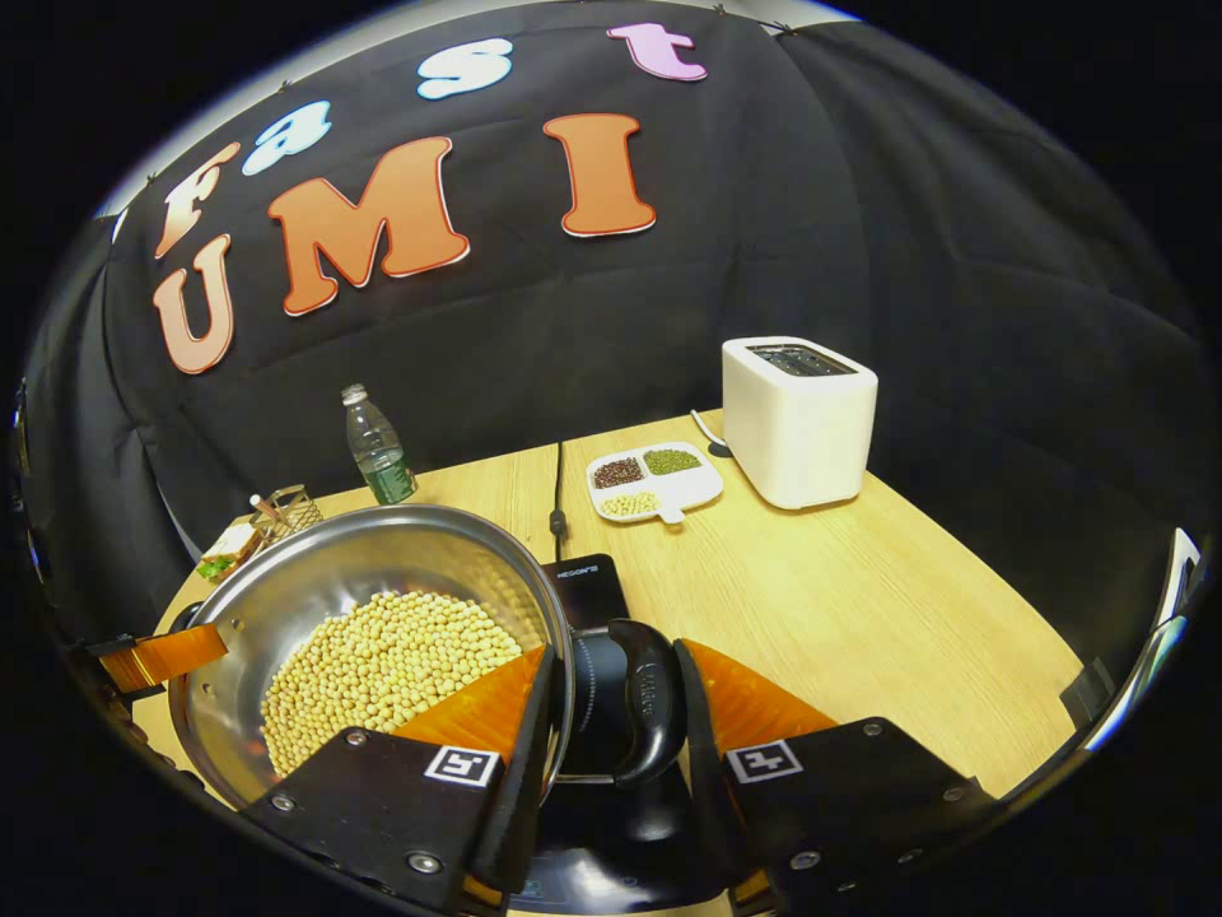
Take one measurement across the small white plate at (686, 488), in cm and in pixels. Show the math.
Real span ≈ 16.1 cm
Opposite edges: (590, 499), (718, 473)
Span in pixels = √((718 - 590)² + (499 - 473)²) = 131 px
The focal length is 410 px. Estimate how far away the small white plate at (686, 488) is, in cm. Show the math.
Depth = focal length × real span / span in pixels = 410 × 16.1 / 131 = 50.4 cm
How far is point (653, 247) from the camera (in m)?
0.609
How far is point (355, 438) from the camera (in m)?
0.430
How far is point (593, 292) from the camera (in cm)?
63.9
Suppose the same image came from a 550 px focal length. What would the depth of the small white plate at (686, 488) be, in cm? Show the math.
Depth = focal length × real span / span in pixels = 550 × 16.1 / 131 = 67.6 cm
